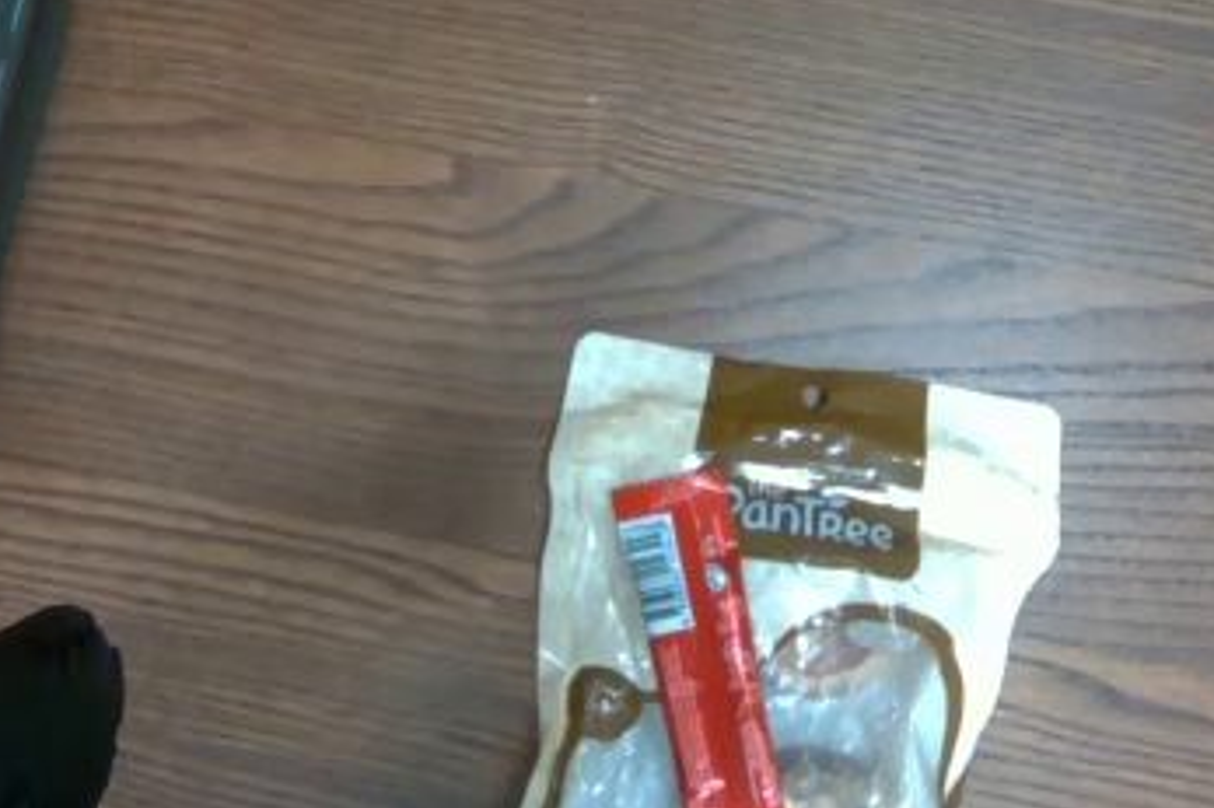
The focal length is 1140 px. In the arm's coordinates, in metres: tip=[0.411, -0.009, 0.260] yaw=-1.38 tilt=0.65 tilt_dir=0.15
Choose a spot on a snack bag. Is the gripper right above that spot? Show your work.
Snack bag: at (893, 477)
Where the gripper would land: (671, 552)
Gap right in the picture ≈ 0.066 m
Gap up in the picture ≈ 0.022 m
Picture right, in the arm's axes = (cos(yaw), sin(yaw)) = (cos(-1.38), sin(-1.38)) = (0.190, -0.982)
Picture up, in the arm's axes = (-sin(yaw), cos(yaw)) = (0.982, 0.190)
Move = gap right × picture right + gap up × picture up = 0.066 × (0.190, -0.982) + 0.022 × (0.982, 0.190) = (0.034, -0.061) m
Target = tip + move = (0.411, -0.009) + (0.034, -0.061) = (0.445, -0.070) m
Length of the move = √(0.034² + (-0.061)²) = 0.070 m
Lined up (within 0.02 m)? 0.070 ≥ 0.02, so no
